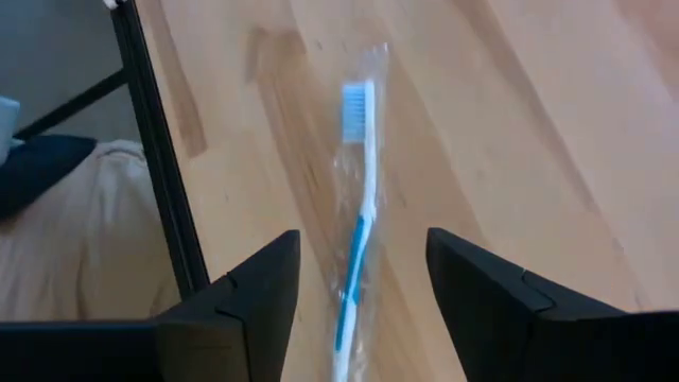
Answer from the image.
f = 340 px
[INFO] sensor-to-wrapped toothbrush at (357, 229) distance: 16 centimeters
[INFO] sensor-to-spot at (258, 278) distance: 7 centimeters
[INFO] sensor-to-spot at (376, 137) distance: 16 centimeters
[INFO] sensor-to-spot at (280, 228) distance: 17 centimeters
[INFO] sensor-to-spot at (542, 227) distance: 14 centimeters
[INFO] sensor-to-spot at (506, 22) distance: 15 centimeters
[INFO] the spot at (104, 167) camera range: 21 centimeters
